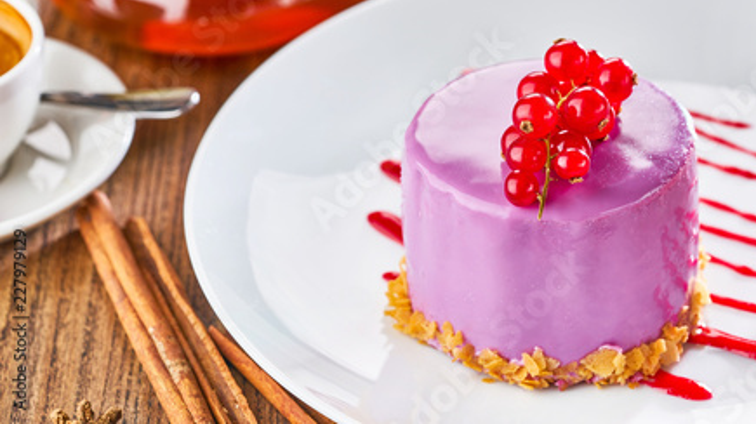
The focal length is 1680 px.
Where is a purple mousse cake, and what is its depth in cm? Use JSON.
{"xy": [558, 259], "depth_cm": 41.6}
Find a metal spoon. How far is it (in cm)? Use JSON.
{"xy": [132, 101], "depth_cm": 51.2}
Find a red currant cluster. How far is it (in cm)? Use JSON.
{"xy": [562, 119], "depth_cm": 41.0}
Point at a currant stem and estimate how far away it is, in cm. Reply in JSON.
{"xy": [546, 176], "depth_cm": 40.3}
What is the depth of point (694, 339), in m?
0.44
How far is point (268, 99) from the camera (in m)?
0.51
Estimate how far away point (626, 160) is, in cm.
42.2
